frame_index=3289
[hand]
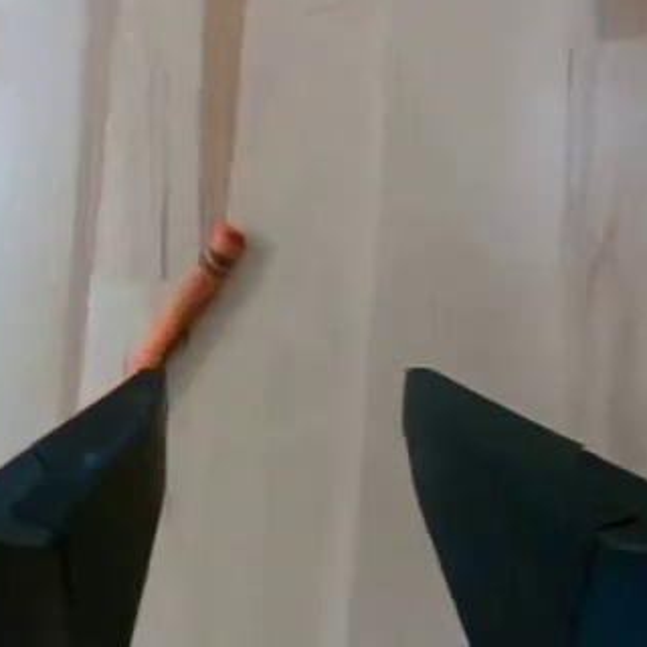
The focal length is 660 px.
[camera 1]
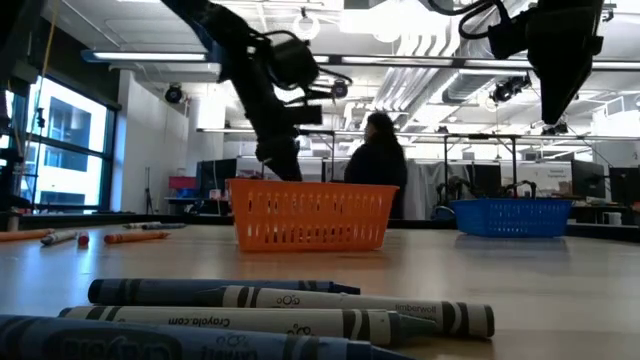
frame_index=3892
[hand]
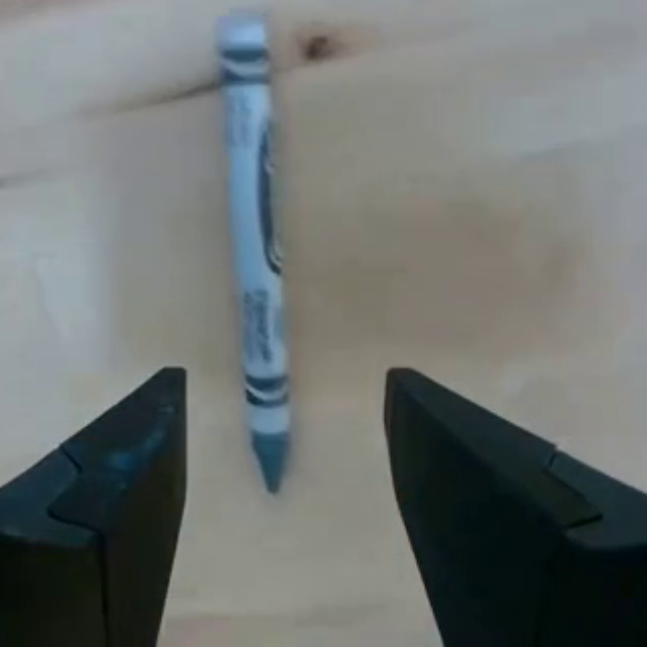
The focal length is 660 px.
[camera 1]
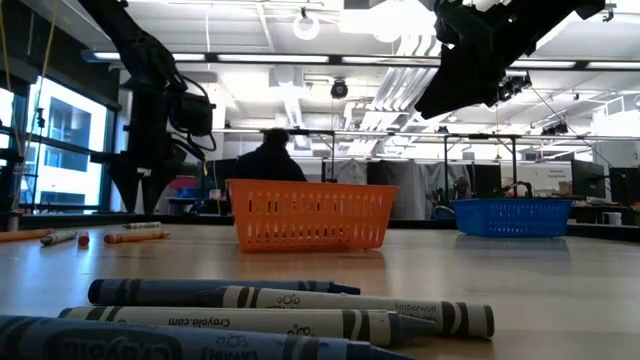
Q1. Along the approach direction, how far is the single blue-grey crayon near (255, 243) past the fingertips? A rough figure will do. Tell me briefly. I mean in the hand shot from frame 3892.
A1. Roughly 17 millimetres.

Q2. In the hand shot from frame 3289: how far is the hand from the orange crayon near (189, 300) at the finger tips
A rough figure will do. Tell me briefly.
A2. Estimated at 84 millimetres.

